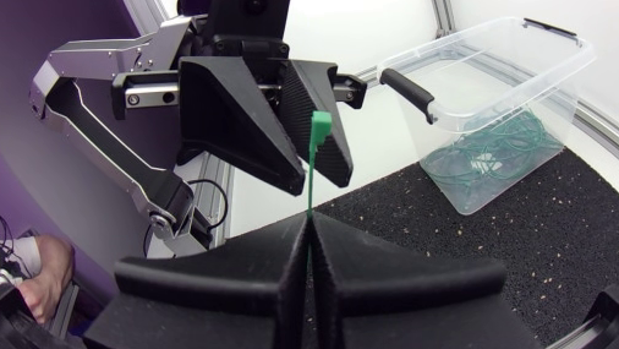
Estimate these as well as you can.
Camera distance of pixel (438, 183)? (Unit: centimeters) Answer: 37 centimeters
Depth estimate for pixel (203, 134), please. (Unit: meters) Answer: 0.13 meters
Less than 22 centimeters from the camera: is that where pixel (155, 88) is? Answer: yep
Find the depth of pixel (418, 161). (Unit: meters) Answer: 0.45 meters
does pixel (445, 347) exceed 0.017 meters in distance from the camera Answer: yep
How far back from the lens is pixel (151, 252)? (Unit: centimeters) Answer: 54 centimeters
